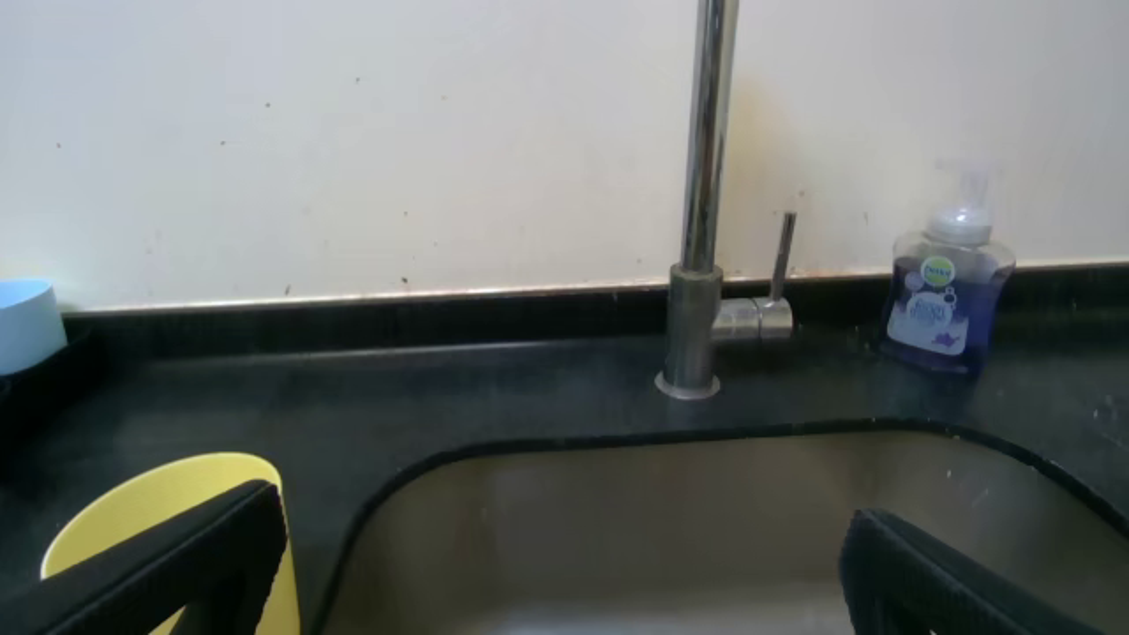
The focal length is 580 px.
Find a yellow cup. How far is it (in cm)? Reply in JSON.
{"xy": [163, 493], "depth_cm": 24.1}
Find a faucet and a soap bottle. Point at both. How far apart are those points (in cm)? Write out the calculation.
Faucet: pixel (708, 320), depth ≈ 40.0 cm
Soap bottle: pixel (955, 267), depth ≈ 42.3 cm
Gap in the image plane ≈ 19.3 cm
Depth gap = 42.3 − 40.0 = 2.3 cm
Distance = √(gap in the image plane² + depth gap²) = √(19.3² + 2.3²) = 19.4 cm
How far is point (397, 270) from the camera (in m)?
0.485
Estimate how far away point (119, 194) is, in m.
0.447
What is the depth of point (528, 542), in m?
0.408
